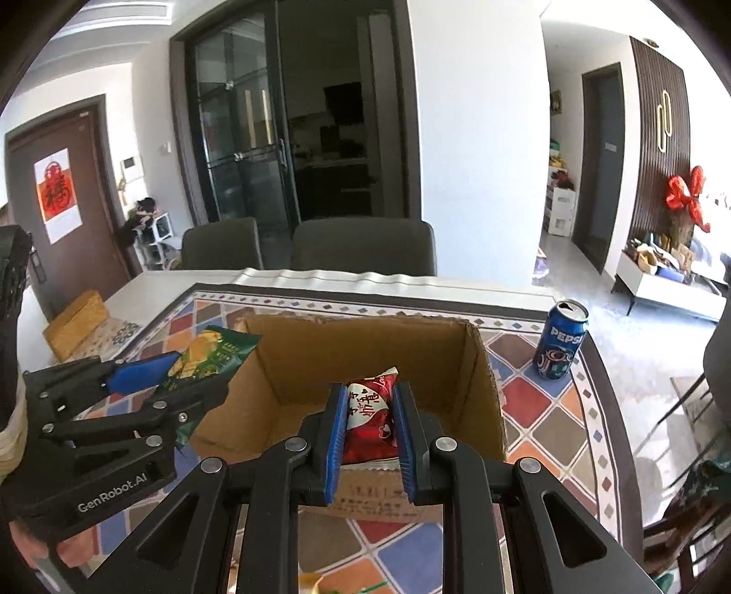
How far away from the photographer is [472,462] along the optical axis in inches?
2.51

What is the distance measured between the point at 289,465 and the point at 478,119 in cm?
132.2

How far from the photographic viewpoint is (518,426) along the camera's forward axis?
298mm

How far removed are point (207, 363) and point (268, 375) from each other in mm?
182

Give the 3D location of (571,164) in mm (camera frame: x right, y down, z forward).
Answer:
(2424, -1801, 2372)

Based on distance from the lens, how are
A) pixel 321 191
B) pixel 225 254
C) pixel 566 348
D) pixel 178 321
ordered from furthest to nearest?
pixel 321 191 > pixel 225 254 > pixel 178 321 > pixel 566 348

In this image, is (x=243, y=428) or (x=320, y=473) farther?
(x=243, y=428)

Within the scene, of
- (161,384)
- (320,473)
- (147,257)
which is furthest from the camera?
(147,257)

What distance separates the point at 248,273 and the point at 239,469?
2.414ft

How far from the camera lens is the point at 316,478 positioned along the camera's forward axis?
6.5 cm

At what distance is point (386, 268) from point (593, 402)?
0.519m

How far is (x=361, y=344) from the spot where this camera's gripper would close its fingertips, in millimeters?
141

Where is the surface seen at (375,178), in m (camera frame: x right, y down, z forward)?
(0.036, -0.765, 1.460)

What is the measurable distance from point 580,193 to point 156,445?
3619 mm

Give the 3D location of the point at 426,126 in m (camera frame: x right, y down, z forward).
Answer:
(0.246, -0.815, 1.008)

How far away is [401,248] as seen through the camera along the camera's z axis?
645 millimetres

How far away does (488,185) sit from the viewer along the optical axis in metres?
1.098

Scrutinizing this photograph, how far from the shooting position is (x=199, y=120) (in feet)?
4.162

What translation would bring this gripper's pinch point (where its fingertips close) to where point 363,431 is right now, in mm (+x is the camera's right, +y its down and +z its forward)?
(-3, 6, -32)

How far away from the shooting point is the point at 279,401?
1.120 feet

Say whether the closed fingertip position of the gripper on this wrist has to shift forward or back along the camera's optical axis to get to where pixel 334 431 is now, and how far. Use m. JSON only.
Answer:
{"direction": "back", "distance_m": 0.048}

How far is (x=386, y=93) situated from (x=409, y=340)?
139.9 cm

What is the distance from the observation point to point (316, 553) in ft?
0.656

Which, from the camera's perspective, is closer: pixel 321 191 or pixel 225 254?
pixel 225 254

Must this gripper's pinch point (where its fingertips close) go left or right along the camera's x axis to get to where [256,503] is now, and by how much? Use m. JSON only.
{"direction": "left", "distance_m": 0.027}

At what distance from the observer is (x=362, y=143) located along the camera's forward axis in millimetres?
1766

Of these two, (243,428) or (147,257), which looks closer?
(243,428)
